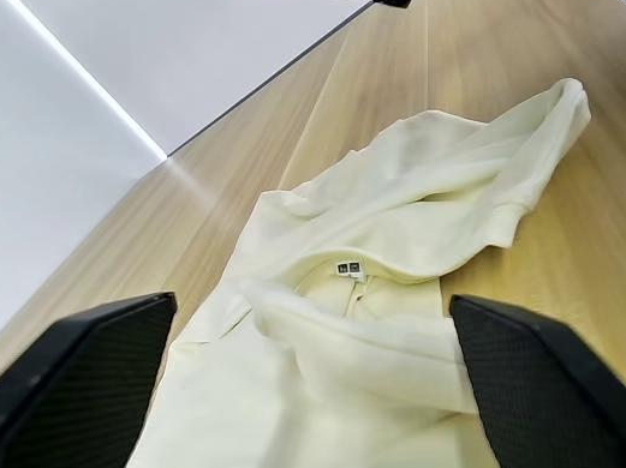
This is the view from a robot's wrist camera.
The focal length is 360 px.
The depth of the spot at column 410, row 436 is 0.127 meters.
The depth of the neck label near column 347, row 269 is 0.201 meters.
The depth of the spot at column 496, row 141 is 0.204 meters.
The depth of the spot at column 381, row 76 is 0.432 meters.
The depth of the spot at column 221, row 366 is 0.210 meters.
